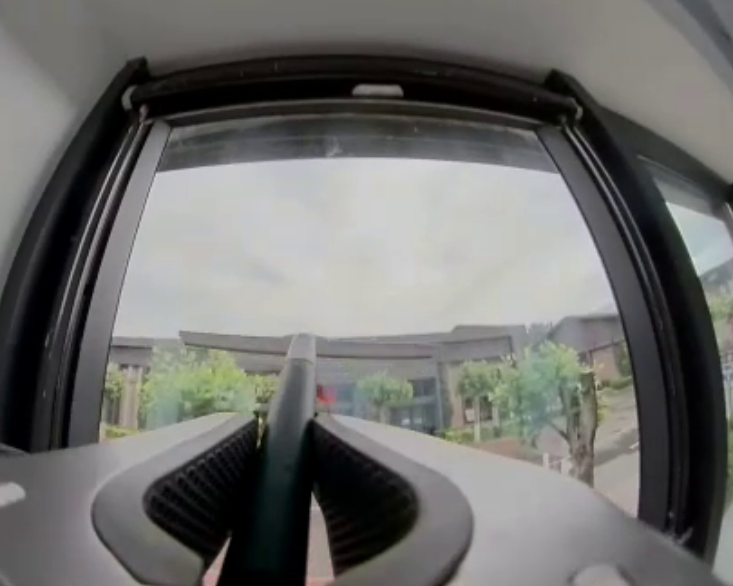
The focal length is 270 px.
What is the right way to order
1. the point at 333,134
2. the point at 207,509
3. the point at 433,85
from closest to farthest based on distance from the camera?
the point at 207,509 < the point at 433,85 < the point at 333,134

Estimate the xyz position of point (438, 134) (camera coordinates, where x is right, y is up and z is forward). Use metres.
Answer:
(0.146, 0.290, 0.475)

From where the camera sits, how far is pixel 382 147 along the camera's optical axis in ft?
1.46

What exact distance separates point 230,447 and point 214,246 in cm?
33.8

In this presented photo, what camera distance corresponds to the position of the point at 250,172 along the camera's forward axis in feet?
1.27

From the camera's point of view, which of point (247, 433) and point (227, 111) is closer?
point (247, 433)

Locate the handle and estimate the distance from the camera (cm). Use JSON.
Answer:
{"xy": [277, 492], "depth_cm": 7.1}

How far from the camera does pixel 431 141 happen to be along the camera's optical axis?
1.530ft

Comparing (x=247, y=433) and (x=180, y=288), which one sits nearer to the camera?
(x=247, y=433)

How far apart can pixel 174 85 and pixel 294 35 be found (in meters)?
0.23

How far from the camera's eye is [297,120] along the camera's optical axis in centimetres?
43.1

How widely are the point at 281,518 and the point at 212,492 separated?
22 millimetres

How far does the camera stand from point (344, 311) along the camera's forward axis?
1.171 feet

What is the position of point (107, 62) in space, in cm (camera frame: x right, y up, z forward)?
(-40.8, 40.1, 23.2)

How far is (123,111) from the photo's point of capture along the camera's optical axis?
26.6 centimetres

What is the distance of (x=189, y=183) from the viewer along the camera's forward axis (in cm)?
35.7

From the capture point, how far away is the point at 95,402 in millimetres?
198

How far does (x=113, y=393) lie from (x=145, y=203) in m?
0.29
